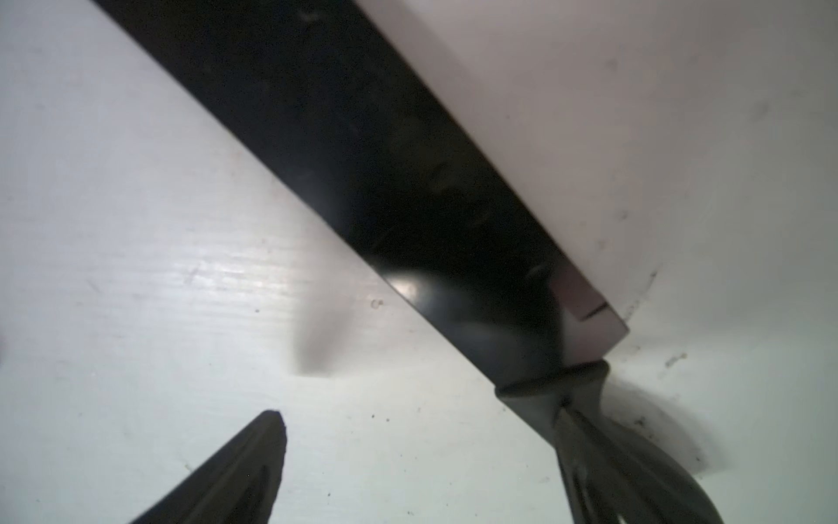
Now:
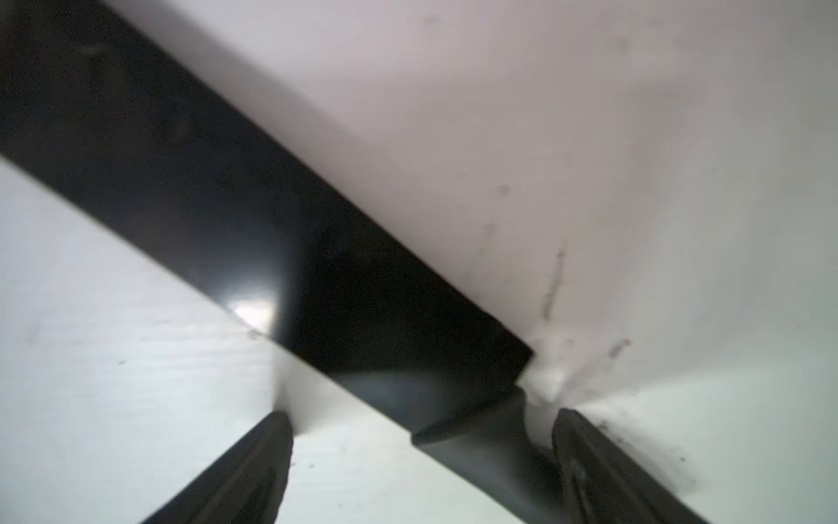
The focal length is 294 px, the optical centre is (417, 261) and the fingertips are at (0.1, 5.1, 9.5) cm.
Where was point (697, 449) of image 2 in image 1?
[727, 433]
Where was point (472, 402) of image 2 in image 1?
[561, 366]
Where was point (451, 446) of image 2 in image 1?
[532, 403]
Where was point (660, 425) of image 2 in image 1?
[703, 405]
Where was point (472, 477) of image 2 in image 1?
[544, 433]
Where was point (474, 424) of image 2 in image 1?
[557, 386]
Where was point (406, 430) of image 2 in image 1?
[491, 383]
